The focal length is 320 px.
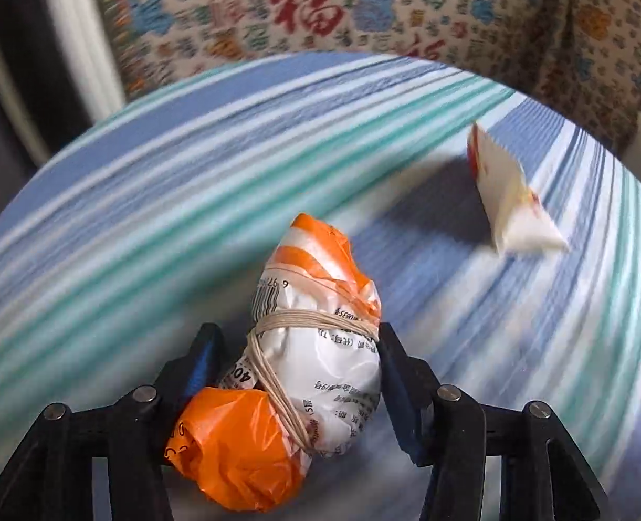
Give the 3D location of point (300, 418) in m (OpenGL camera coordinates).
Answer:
(-0.004, -0.034, -0.065)

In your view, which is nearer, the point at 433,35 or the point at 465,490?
the point at 465,490

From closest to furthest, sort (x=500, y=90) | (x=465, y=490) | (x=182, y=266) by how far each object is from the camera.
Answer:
(x=465, y=490) < (x=182, y=266) < (x=500, y=90)

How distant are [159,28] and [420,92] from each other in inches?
14.50

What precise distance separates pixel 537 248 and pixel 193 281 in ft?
0.59

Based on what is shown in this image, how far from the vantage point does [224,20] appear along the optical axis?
1.165 ft

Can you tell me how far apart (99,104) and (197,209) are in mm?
368

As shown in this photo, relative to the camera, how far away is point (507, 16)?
463 mm

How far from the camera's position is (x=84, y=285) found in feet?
0.42

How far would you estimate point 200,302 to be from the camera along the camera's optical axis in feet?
0.42

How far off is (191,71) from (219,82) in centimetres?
23.5

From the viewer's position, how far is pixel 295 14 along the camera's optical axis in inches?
15.02

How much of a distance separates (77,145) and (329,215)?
20.6 centimetres

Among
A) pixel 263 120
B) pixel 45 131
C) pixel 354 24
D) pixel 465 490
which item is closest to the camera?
pixel 465 490

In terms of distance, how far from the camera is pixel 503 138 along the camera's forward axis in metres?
0.22

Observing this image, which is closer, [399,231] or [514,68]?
[399,231]

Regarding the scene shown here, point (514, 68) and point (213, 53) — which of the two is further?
point (514, 68)

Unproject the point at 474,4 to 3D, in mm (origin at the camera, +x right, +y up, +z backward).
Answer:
(309, 482, -430)

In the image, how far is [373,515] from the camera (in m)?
0.09

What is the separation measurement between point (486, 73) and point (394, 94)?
549 mm

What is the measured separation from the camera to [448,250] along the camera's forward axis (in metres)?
0.15

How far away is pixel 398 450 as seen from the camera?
10.0 cm

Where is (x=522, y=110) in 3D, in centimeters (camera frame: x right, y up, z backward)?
(20.6, 14.7, -25.6)
